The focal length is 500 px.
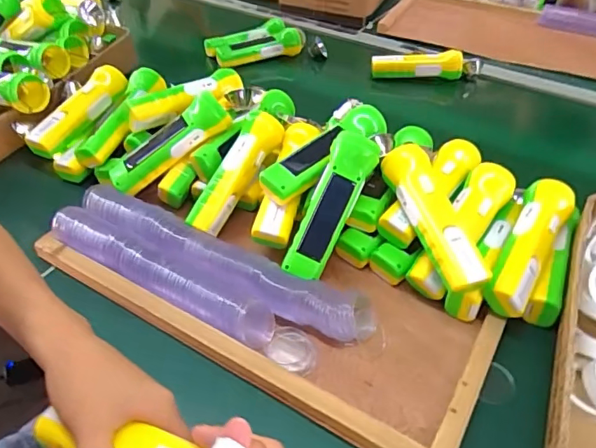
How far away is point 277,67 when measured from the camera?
98.1 cm

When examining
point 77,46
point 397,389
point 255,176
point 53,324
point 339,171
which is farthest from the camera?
point 77,46

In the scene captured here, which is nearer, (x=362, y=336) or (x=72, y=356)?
(x=72, y=356)

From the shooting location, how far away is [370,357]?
48.3 cm

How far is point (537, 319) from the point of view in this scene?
51.4 cm

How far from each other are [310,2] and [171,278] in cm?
81.8

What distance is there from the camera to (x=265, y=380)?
0.447 m

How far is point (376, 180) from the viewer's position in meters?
0.602

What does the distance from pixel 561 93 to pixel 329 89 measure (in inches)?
17.10

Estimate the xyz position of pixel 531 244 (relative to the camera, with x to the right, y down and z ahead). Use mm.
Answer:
(235, 20, 504)

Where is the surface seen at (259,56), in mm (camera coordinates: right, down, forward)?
(-73, -320, 950)

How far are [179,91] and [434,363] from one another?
0.446 metres

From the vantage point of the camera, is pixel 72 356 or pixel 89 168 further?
pixel 89 168

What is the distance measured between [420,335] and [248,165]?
0.884ft

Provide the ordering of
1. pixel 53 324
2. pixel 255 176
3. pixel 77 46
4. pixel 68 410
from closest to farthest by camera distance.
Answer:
pixel 68 410
pixel 53 324
pixel 255 176
pixel 77 46

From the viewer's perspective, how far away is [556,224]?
53.0 cm

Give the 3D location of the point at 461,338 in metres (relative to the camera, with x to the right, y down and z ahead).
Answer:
(0.163, 0.114, 0.498)

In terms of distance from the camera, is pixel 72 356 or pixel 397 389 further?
pixel 397 389

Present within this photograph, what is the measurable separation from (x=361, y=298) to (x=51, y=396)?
0.924ft

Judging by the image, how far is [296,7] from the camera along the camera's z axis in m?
1.122

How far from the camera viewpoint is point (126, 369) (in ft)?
1.215

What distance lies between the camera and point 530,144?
3.212 feet

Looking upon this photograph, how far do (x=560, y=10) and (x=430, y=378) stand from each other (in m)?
1.058
